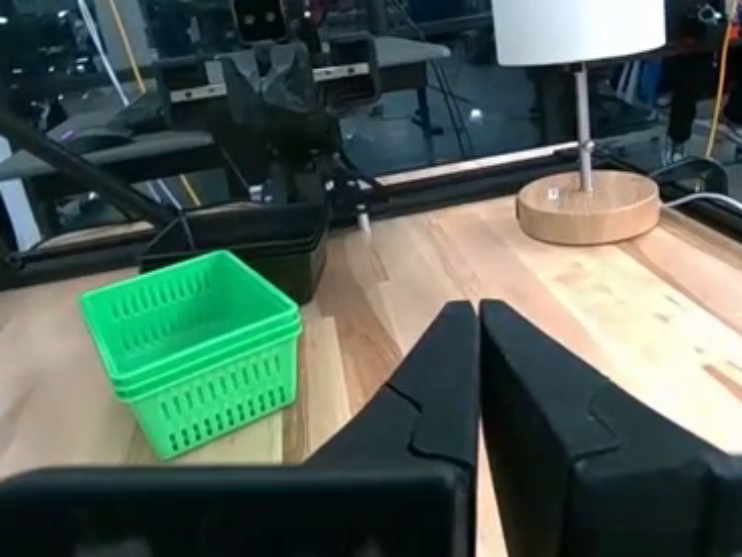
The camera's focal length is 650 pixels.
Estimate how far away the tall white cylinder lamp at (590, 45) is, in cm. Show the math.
Real span ≈ 14.5 cm
Edges: (496, 48), (662, 43)
Apparent span = √((662 - 496)² + (48 - 43)²) = 166 px
Distance = focal length · real span / apparent span = 650 · 14.5 / 166 = 56.8 cm
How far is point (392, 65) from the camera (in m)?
1.128
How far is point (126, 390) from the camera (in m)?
0.364
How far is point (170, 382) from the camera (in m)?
0.375
